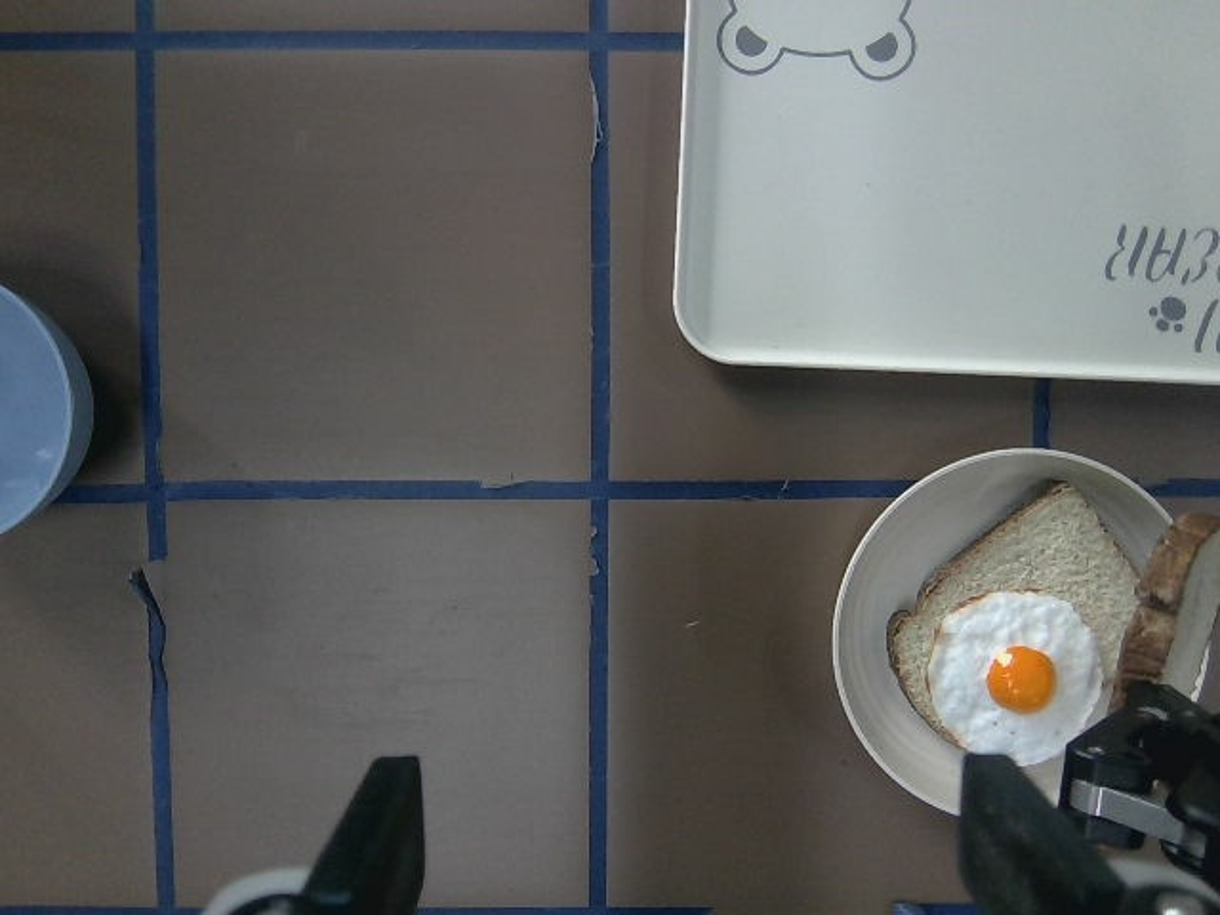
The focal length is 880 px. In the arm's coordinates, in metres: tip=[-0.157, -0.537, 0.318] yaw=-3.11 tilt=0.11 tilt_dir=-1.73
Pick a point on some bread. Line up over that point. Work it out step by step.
Bread: pixel (1053, 548)
Spot straight below the gripper: (632, 561)
Gap right in the image: about 0.220 m
Gap up in the image: about 0.004 m
Image right, in the arm's axes = (cos(yaw), sin(yaw)) = (cos(-3.11), sin(-3.11)) = (-1.000, -0.032)
Image up, in the arm's axes = (-sin(yaw), cos(yaw)) = (0.032, -1.000)
Move = gap right * image right + gap up * image up = 0.220 * (-1.000, -0.032) + 0.004 * (0.032, -1.000) = (-0.220, -0.011) m
New position = tip + move = (-0.157, -0.537) + (-0.220, -0.011) = (-0.377, -0.548) m
Length of the move = sqrt((-0.220)^2 + (-0.011)^2) = 0.220 m
Already lined up (within 0.02 m)? 0.220 >= 0.02, so no
